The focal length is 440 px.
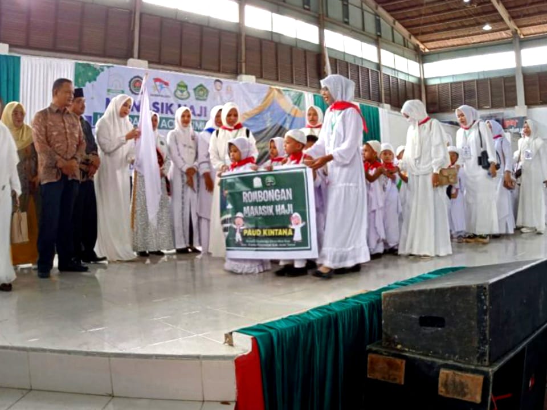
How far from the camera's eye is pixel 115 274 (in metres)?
3.74

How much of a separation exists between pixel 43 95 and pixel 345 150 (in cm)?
612

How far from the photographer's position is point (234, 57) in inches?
451

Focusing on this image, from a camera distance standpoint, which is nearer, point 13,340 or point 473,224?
point 13,340

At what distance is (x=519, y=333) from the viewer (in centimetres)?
172

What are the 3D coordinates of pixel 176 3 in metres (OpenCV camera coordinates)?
(-2.30, -4.78, 10.52)

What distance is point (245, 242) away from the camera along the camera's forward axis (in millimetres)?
3668

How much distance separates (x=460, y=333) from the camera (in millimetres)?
1546

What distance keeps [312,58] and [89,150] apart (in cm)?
1006

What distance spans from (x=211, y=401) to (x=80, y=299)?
1441mm

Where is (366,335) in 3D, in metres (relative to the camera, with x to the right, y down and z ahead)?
(0.43, 0.61, 2.07)

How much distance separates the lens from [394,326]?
1.72 m

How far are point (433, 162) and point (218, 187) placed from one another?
7.27 ft

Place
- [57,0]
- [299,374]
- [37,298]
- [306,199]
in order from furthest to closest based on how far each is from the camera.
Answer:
[57,0] → [306,199] → [37,298] → [299,374]

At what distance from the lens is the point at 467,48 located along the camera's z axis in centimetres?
1617

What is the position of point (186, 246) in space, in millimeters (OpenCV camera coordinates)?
(-1002, 476, 5125)

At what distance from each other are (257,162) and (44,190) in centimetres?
545

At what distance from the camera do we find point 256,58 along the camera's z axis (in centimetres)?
1182

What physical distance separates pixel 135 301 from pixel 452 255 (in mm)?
3077

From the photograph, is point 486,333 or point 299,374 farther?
point 299,374

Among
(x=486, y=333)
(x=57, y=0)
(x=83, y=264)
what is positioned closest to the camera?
(x=486, y=333)

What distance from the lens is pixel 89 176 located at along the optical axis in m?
4.19

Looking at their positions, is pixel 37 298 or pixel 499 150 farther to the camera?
pixel 499 150
